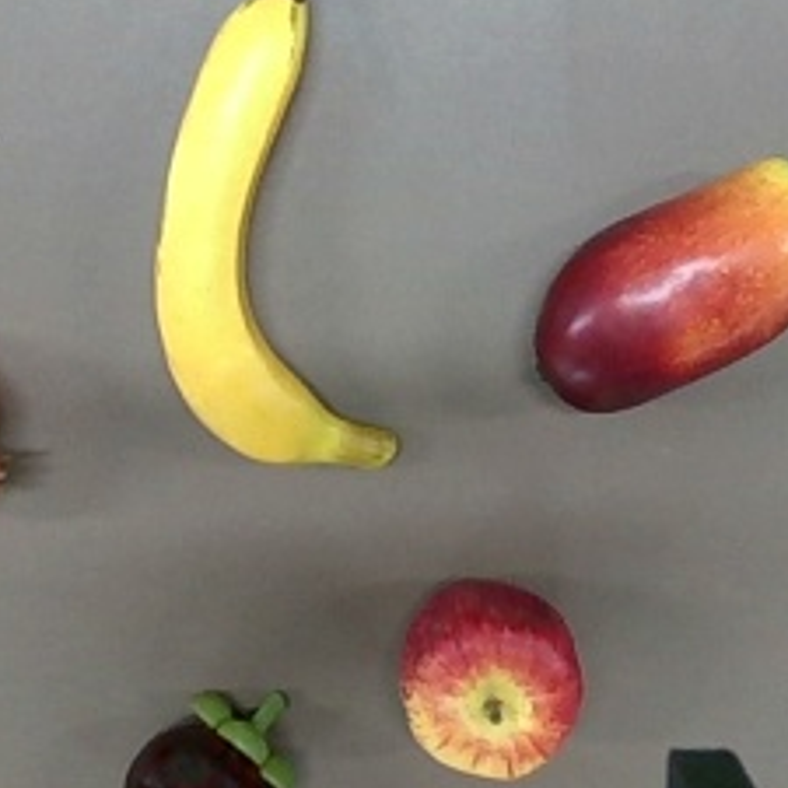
Does nudging the banana toward the left edge of the picture mean closing in on the apple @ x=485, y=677 sideways?

No

For the banana to have a smaller x coordinate than the apple, which way must the x-axis increase across the image: left or right?

Right

